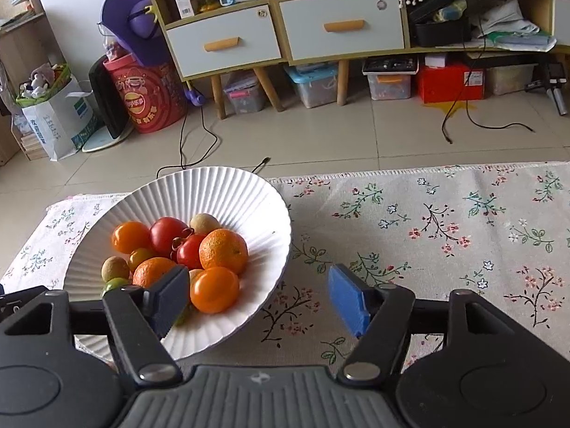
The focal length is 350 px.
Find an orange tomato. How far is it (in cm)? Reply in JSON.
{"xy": [214, 291], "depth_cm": 21.0}
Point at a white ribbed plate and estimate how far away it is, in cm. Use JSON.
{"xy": [239, 198], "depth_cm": 29.8}
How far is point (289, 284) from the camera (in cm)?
25.0
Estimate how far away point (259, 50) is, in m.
0.985
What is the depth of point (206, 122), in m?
1.216
